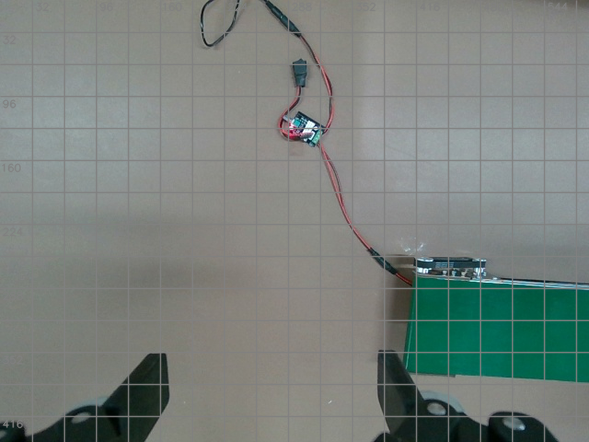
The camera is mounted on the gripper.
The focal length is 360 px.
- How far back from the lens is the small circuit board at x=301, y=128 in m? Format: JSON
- {"result_m": 0.545}
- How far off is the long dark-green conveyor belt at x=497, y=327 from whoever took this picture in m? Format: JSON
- {"result_m": 0.533}
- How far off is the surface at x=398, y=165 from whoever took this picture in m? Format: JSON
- {"result_m": 0.567}
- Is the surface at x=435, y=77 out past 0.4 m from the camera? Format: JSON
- {"result": true}
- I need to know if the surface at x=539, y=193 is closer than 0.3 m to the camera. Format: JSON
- {"result": false}
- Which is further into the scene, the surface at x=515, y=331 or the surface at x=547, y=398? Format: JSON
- {"result": "surface at x=547, y=398"}
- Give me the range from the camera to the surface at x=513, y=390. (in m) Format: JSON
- {"result_m": 0.626}
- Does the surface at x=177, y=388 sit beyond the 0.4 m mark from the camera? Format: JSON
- {"result": true}
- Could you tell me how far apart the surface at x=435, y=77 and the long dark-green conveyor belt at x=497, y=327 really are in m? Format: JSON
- {"result_m": 0.393}
